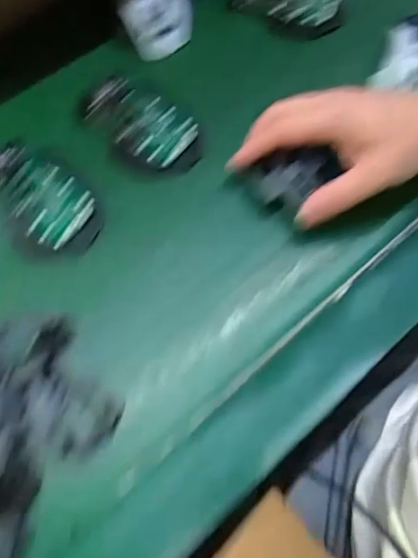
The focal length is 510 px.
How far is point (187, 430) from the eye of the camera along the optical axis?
1.174 feet

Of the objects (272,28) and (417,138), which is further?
(272,28)

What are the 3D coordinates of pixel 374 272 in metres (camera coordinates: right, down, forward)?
(0.125, -0.005, 0.390)

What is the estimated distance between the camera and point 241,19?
0.48 meters

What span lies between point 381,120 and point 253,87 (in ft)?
0.73

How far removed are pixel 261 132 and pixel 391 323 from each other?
0.17 meters

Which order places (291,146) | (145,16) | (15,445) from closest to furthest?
(15,445)
(291,146)
(145,16)

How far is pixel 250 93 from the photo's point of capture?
551 millimetres

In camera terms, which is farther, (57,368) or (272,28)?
(272,28)

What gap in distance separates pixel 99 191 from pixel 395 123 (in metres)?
0.23

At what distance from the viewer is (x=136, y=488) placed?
0.34 m

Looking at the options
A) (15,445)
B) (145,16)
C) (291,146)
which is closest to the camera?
(15,445)

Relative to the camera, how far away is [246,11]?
47.8 centimetres

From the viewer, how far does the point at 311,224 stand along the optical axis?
37.7cm

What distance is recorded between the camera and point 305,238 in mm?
400

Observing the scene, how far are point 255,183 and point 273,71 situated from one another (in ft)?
0.65

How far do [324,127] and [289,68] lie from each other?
203mm

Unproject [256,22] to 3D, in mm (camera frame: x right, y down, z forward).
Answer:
(46, -250, 481)

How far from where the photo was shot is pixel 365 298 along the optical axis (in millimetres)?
382

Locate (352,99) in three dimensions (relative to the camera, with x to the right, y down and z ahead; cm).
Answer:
(10.6, -13.2, 36.9)

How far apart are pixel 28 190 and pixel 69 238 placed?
2.13 inches

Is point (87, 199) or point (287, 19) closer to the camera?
point (87, 199)

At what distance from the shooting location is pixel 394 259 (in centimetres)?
39.2
